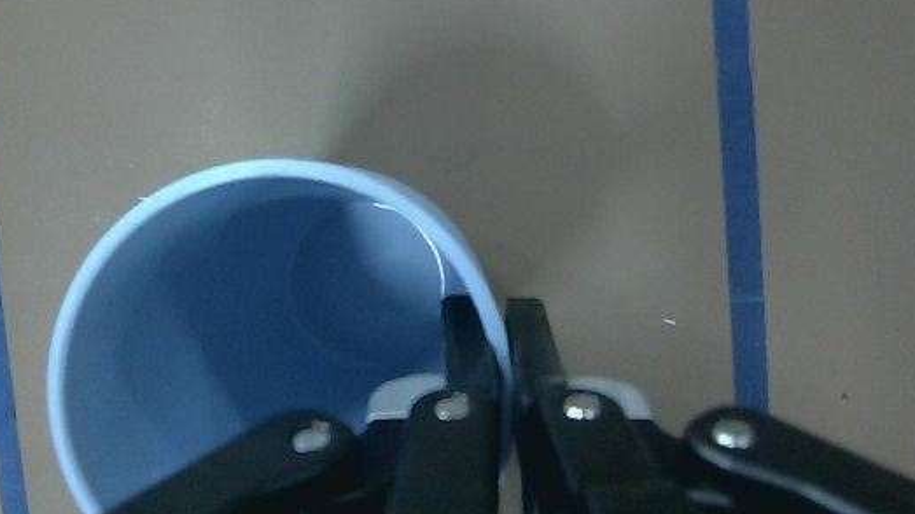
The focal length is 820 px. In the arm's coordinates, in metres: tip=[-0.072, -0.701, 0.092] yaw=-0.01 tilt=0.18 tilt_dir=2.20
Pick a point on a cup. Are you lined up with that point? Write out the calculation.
Cup: pixel (266, 287)
Spot straight below the gripper: (496, 351)
Error right in the image ~ -0.067 m
Error up in the image ~ -0.002 m
Image right, in the arm's axes = (cos(yaw), sin(yaw)) = (cos(-0.01), sin(-0.01)) = (1.000, -0.010)
Image up, in the arm's axes = (-sin(yaw), cos(yaw)) = (0.010, 1.000)
Move = error right * image right + error up * image up = -0.067 * (1.000, -0.010) + (-0.002) * (0.010, 1.000) = (-0.067, -0.001) m
Goal = tip + move = (-0.072, -0.701) + (-0.067, -0.001) = (-0.139, -0.702) m
Distance to move = sqrt((-0.067)**2 + (-0.001)**2) = 0.067 m
Lined up (within 0.02 m)? 0.067 >= 0.02, so no
